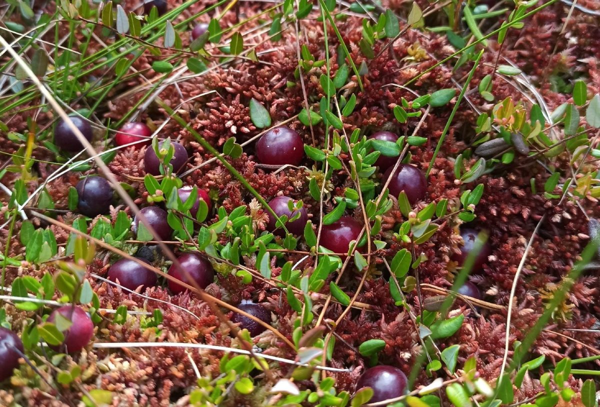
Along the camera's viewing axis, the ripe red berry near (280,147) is 149 mm out.
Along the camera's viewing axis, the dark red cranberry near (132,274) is 133 mm out.
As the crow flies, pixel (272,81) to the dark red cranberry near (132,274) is 67 mm.
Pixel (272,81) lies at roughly 163 mm from the camera.
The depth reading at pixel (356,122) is 157 mm.
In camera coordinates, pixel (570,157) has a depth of 151 mm.
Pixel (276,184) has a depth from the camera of 148 mm.
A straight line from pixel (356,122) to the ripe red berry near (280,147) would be 23 mm long.
